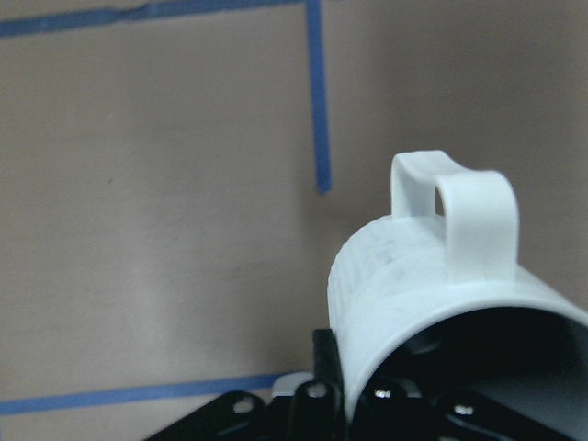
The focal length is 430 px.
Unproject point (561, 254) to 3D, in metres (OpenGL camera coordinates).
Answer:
(0.174, -0.023, -0.286)

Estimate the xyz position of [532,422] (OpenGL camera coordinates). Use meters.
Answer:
(0.054, -0.047, -0.100)

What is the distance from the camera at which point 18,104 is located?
0.891 feet

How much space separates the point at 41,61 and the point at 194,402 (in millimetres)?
245

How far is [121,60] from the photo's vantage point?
0.269 m

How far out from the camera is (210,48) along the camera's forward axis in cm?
26.9

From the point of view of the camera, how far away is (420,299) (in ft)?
0.419

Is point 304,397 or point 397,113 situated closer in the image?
point 304,397

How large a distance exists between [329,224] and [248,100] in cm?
9.5

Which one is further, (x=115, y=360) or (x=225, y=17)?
(x=115, y=360)

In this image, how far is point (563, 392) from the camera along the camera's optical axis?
0.161 meters

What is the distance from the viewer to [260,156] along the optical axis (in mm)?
277

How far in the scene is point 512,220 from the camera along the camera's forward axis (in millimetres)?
125

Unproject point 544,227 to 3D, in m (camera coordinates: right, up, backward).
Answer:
(0.161, -0.005, -0.284)

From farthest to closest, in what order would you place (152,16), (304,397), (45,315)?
(45,315) → (152,16) → (304,397)

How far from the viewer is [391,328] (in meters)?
0.123

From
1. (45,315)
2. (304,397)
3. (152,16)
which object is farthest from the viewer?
(45,315)

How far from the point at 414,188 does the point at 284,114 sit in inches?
4.95

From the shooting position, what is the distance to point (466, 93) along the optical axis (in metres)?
0.274

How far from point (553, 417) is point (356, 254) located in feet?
0.312

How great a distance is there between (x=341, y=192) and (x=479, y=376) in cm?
14.1

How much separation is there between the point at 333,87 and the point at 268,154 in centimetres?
5.9
